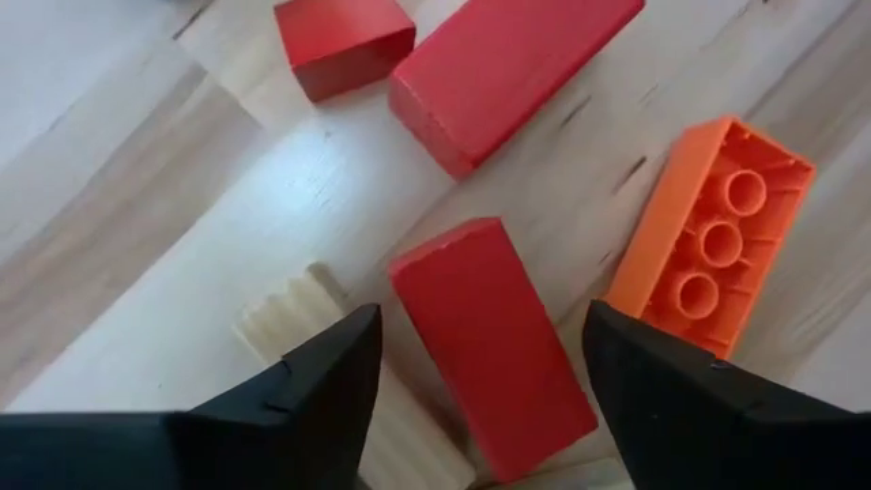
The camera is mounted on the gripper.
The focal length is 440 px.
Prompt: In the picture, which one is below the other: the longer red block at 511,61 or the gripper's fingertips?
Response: the gripper's fingertips

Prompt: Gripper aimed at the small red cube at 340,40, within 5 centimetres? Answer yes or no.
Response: no

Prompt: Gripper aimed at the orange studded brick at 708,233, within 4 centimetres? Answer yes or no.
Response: no

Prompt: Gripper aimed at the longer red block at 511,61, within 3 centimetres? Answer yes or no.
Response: no

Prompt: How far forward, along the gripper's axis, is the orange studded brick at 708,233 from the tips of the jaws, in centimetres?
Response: 2.2 centimetres

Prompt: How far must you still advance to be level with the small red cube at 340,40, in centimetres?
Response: 2.2 centimetres

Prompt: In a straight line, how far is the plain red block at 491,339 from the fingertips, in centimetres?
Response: 0.6 centimetres

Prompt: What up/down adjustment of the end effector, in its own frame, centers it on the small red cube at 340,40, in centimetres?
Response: up 6.7 centimetres

